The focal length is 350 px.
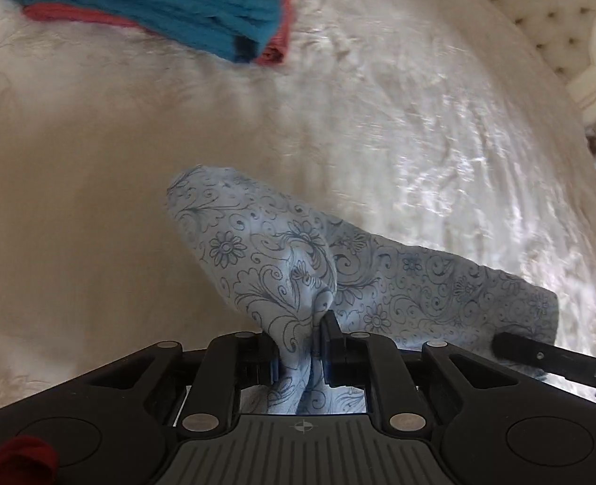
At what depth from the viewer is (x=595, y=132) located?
136.5 centimetres

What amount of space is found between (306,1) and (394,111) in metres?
0.231

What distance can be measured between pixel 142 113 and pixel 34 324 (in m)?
0.177

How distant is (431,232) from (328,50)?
0.875 ft

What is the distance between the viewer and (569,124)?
103.4 cm

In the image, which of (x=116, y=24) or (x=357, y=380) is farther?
(x=116, y=24)

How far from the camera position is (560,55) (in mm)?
1128

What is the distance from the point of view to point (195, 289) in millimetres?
217

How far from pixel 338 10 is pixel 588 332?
759mm

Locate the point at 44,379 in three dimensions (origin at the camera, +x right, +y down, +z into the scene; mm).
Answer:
(-145, 78, 151)

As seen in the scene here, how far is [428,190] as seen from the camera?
38.0 cm

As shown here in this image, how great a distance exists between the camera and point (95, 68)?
24.0 centimetres

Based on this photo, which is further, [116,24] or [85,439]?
[116,24]

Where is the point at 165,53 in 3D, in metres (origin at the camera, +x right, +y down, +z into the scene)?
(-0.130, -0.183, 0.289)

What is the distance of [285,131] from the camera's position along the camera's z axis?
0.306m

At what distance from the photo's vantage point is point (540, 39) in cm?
112.1

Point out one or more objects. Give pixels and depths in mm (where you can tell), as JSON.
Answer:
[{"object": "blue floral pants", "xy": [403, 283]}, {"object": "bedspread", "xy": [427, 113], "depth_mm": 462}]

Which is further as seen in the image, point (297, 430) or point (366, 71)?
point (366, 71)
